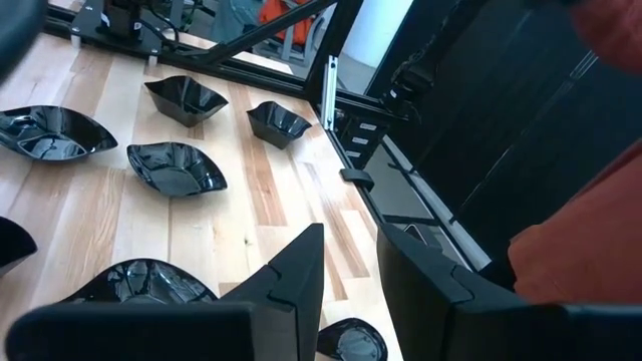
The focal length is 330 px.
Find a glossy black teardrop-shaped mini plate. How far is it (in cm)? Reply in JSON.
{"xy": [47, 133], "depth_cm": 33.1}
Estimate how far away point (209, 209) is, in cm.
36.5
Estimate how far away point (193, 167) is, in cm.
36.5
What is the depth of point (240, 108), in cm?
56.5
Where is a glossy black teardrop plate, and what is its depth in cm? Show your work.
Location: (188, 101)
Endpoints: (152, 82), (212, 115)
Apparent size = √((212 - 152)² + (115 - 82)²) = 68 px
True size ≈ 9.2 cm
Distance = focal length × true size / apparent size = 330 × 9.2 / 68 = 44.6 cm
